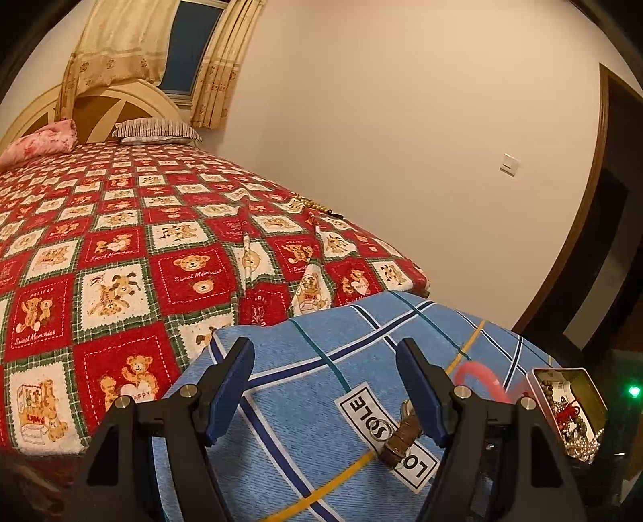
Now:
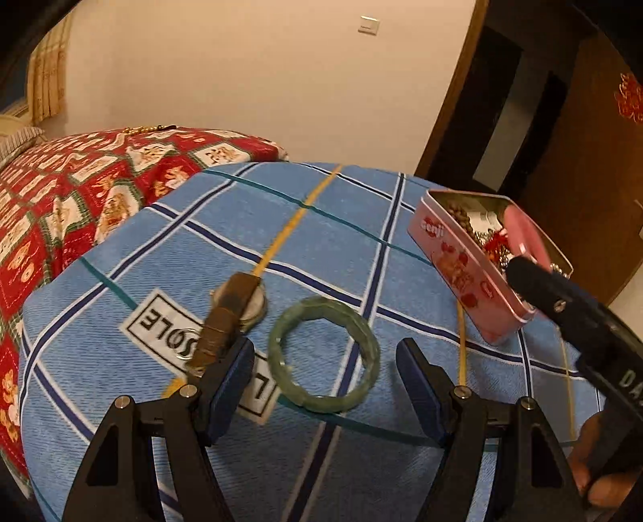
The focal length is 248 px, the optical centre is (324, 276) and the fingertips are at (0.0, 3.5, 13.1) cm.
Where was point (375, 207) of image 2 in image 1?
[501, 365]
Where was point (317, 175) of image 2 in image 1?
[469, 328]
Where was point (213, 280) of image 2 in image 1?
[402, 391]
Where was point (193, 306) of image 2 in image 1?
[387, 405]
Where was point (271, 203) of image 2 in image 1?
[441, 343]
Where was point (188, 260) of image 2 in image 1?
[386, 369]
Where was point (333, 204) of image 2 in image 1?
[478, 356]
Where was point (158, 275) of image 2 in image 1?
[365, 372]
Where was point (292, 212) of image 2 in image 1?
[454, 355]
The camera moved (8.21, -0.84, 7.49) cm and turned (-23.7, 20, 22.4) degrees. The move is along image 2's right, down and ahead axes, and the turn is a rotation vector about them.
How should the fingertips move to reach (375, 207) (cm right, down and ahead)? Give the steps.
In image 1: (501, 365)
Lens distortion: too large to triangulate
Depth ~ 24.3 cm
Right of the camera ~ 5.2 cm
Down from the camera ~ -7.1 cm
From the fingertips = (right, down, depth) - fingertips = (5.2, -7.1, 24.3) - (0.0, 3.5, 13.1) = (5.2, -10.6, 11.2) cm
Between the fingers? no
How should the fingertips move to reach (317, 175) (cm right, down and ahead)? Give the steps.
In image 1: (469, 328)
Lens distortion: too large to triangulate
Depth ~ 25.4 cm
Right of the camera ~ -0.7 cm
Down from the camera ~ -11.0 cm
From the fingertips = (right, down, depth) - fingertips = (-0.7, -11.0, 25.4) - (0.0, 3.5, 13.1) = (-0.7, -14.5, 12.3) cm
Between the fingers? no
